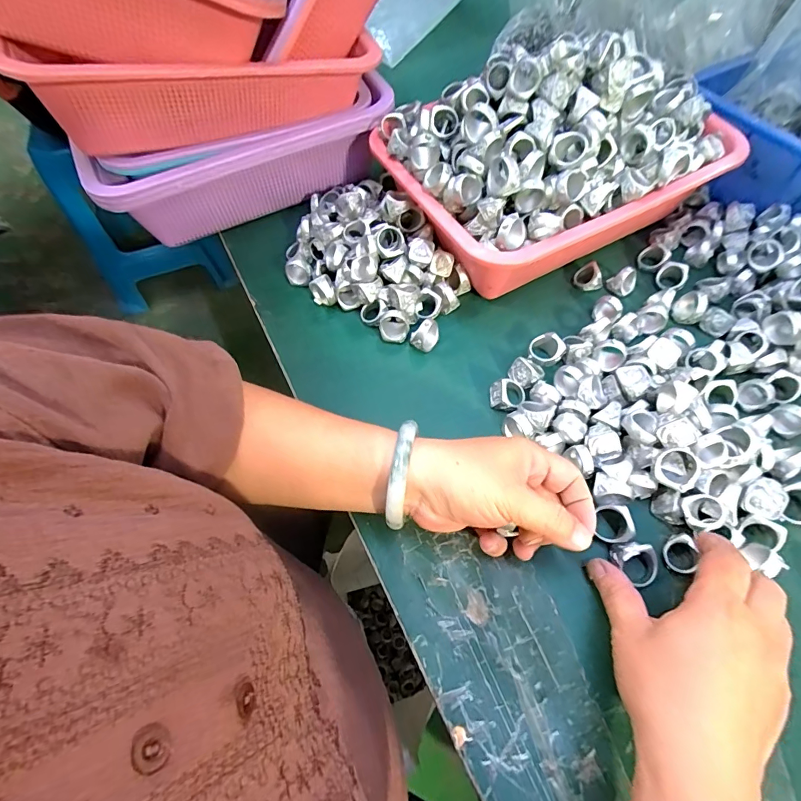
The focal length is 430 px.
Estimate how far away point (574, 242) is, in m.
0.32
